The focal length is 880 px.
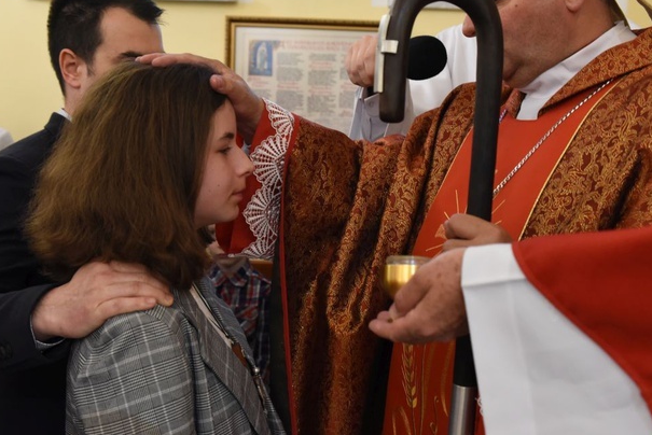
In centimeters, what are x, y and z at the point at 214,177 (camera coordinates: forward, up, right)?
(177, 8, -22)

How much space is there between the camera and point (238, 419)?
67.9 inches

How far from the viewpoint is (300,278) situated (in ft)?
7.05

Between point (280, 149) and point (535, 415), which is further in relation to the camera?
point (280, 149)

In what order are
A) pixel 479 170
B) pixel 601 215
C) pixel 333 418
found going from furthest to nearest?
1. pixel 333 418
2. pixel 601 215
3. pixel 479 170

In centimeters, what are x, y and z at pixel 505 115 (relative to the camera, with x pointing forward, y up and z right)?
(218, 25, 45)

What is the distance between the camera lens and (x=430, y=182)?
215 centimetres

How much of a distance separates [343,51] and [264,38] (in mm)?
493

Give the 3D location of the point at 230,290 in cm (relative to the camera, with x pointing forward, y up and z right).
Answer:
(339, -28, -37)

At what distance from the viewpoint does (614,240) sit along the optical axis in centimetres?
137

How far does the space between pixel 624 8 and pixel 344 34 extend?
5.43 ft

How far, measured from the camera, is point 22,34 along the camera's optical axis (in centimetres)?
568

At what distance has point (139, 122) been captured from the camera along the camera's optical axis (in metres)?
1.71

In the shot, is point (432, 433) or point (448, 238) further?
point (432, 433)

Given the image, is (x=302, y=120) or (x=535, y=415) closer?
(x=535, y=415)

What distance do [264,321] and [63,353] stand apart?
5.53 ft

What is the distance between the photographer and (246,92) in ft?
6.60

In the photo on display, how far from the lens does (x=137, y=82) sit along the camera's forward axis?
5.79 feet

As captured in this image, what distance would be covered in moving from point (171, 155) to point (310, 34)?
3.75 metres

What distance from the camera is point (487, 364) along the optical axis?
1.40m

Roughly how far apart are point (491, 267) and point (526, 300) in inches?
3.0

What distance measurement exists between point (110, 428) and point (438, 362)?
29.9 inches

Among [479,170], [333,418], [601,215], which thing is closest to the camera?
[479,170]
